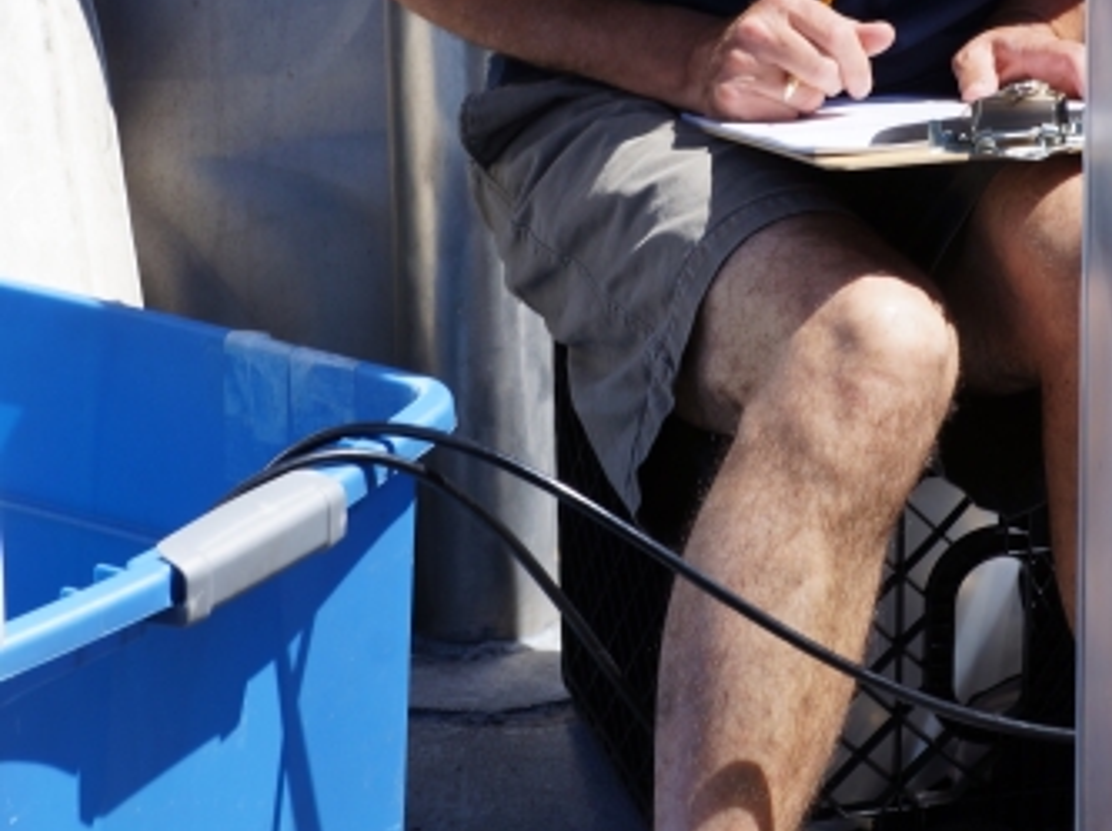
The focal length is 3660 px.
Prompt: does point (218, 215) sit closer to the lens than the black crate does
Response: No

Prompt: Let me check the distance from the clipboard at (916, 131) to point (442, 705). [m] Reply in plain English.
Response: 0.81 meters or so.

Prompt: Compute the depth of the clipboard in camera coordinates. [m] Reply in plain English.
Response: Around 2.47 meters.

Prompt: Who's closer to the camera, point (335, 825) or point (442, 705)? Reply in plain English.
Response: Point (335, 825) is the nearer one.

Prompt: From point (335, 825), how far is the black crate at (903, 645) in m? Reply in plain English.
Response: Approximately 0.48 meters.

